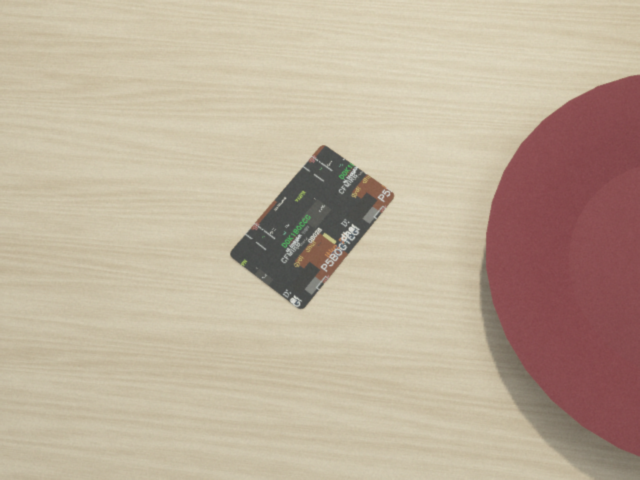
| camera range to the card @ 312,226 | 496mm |
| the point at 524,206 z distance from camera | 475mm |
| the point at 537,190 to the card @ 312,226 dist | 126mm |
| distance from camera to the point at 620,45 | 520mm |
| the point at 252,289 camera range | 488mm |
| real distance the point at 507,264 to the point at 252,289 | 139mm |
